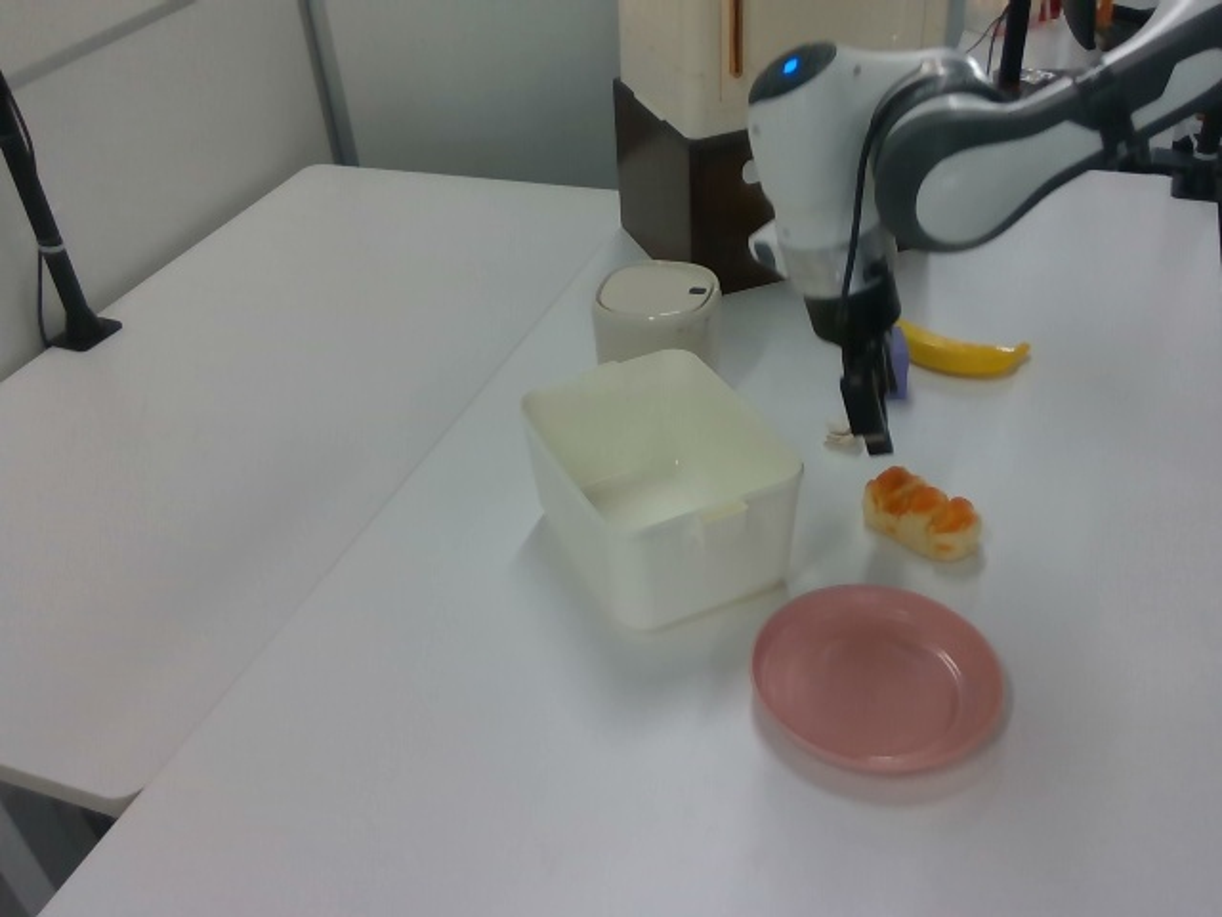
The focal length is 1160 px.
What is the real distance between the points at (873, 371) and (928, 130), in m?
0.250
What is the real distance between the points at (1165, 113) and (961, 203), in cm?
13.9
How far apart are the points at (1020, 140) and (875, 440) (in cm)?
31.5
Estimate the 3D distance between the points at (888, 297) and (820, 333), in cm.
6.4
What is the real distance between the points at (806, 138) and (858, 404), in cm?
23.2
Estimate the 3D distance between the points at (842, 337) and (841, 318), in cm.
1.9
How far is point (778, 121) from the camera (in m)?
0.832
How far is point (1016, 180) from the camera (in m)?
0.762
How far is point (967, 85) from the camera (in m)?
0.804
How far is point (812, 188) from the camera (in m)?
0.857
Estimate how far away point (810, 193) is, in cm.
86.0
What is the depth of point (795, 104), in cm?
82.1
